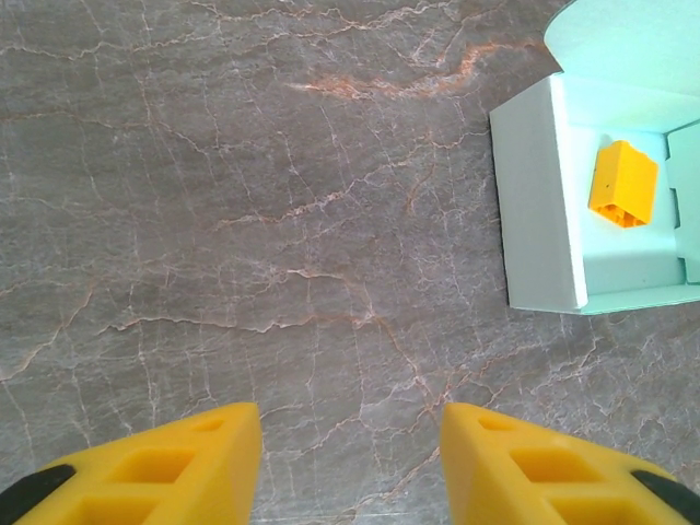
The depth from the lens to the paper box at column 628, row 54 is 18 cm.
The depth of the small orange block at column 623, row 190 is 23 cm.
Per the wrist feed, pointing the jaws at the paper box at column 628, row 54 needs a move up.
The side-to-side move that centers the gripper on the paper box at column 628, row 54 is 11 cm to the right.
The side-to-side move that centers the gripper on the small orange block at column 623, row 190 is 15 cm to the right.
